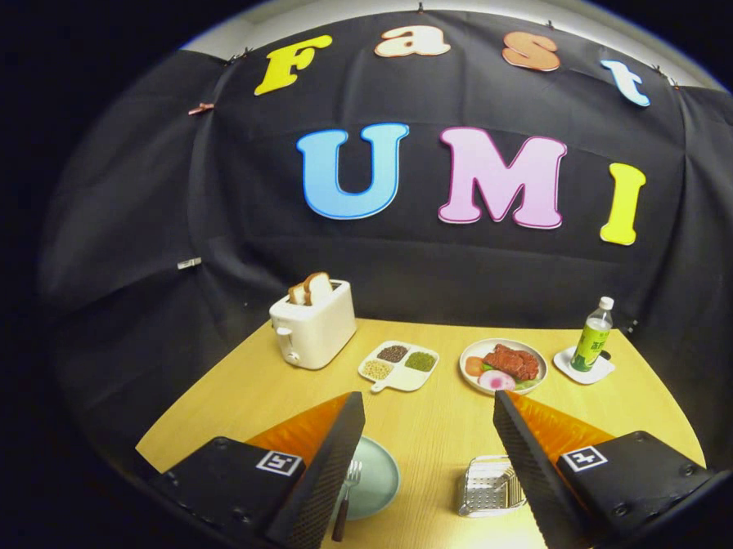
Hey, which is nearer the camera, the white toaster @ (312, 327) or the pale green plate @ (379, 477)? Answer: pale green plate
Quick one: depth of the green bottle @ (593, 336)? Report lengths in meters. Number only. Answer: 0.372
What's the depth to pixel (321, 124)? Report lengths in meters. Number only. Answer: 0.679
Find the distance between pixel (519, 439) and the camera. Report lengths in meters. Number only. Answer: 0.077
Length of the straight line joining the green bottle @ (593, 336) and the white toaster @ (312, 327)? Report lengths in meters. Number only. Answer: 0.586
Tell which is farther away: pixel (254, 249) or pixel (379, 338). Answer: pixel (254, 249)
